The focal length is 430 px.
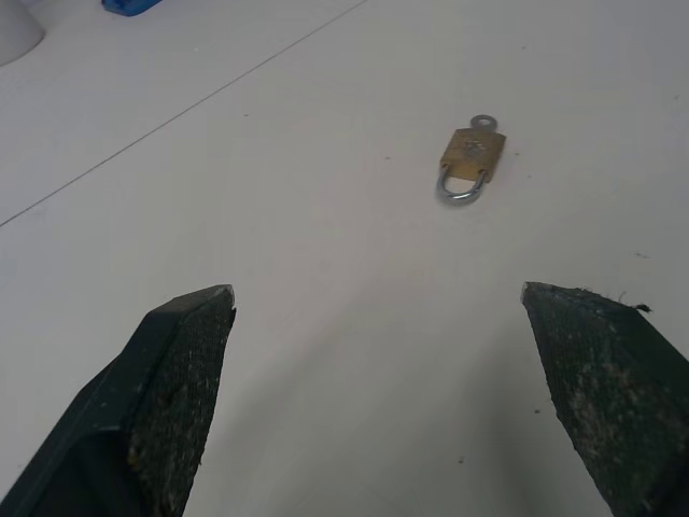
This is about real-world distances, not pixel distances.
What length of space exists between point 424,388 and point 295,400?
44 millimetres

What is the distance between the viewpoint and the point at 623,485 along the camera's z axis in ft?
0.217

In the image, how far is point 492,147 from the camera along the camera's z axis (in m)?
0.190

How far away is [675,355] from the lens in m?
0.063

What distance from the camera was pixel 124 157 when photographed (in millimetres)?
287

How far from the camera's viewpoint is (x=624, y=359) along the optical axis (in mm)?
66

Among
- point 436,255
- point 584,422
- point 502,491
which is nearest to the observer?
point 584,422

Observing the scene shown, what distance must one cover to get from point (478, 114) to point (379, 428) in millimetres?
162

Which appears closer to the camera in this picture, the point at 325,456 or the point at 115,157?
the point at 325,456

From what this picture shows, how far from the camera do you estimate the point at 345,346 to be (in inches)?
6.22

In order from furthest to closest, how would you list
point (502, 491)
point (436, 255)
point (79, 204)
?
point (79, 204), point (436, 255), point (502, 491)

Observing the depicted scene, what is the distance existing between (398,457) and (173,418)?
8.4 centimetres

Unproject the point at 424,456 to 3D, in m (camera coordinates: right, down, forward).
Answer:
(0.025, 0.060, 0.128)

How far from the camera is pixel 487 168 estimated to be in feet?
0.605

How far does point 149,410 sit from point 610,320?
0.075 m

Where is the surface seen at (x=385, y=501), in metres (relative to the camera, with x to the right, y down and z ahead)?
(0.013, 0.071, 0.123)

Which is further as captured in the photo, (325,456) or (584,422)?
(325,456)

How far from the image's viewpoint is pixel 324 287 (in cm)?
17.8

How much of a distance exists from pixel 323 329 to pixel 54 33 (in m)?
0.557

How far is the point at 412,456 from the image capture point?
0.129m

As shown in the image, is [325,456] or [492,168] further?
[492,168]

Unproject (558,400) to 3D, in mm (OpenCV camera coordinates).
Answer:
(44, 29, 86)

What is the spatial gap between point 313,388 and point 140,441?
0.094 metres
